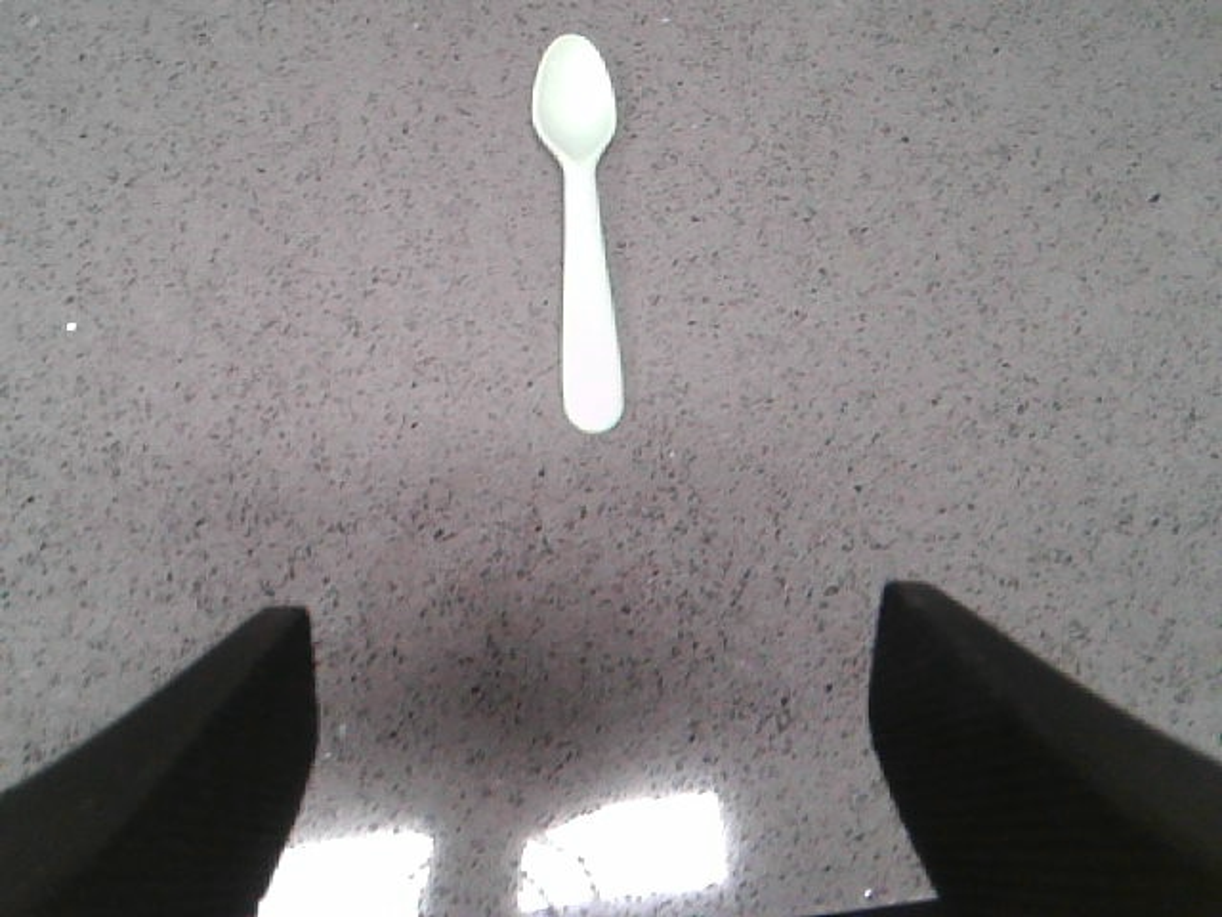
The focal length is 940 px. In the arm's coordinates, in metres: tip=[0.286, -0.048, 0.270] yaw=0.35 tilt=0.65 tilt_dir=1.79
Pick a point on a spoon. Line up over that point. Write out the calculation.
Spoon: at (581, 228)
Going straight down, the gripper lands at: (519, 664)
Gap right in the image ≈ 0.019 m
Gap up in the image ≈ 0.155 m
Image right, in the arm's axes = (cos(yaw), sin(yaw)) = (cos(0.35), sin(0.35)) = (0.939, 0.343)
Image up, in the arm's axes = (-sin(yaw), cos(yaw)) = (-0.343, 0.939)
Move = gap right · image right + gap up · image up = 0.019 · (0.939, 0.343) + 0.155 · (-0.343, 0.939) = (-0.035, 0.152) m
Target = tip + move = (0.286, -0.048) + (-0.035, 0.152) = (0.251, 0.104) m
Distance to move = √((-0.035)² + 0.152²) = 0.156 m
Already lined up (within 0.02 m)? 0.156 ≥ 0.02, so no
